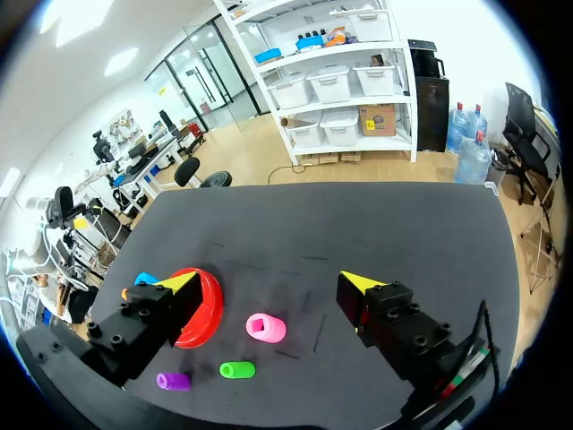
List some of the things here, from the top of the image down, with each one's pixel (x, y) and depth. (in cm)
1. white storage bin: [375, 81]; 89.6 cm
2. white storage bin: [329, 83]; 101.4 cm
3. white storage bin: [292, 90]; 118.4 cm
4. cardboard box: [375, 120]; 123.3 cm
5. white storage bin: [340, 126]; 126.8 cm
6. white storage bin: [311, 135]; 147.8 cm
7. cardboard box: [350, 156]; 144.0 cm
8. cardboard box: [327, 158]; 155.5 cm
9. cardboard box: [311, 159]; 165.4 cm
10. black office chair: [185, 171]; 141.5 cm
11. red plate: [206, 321]; 26.2 cm
12. pink plastic cup: [264, 327]; 20.1 cm

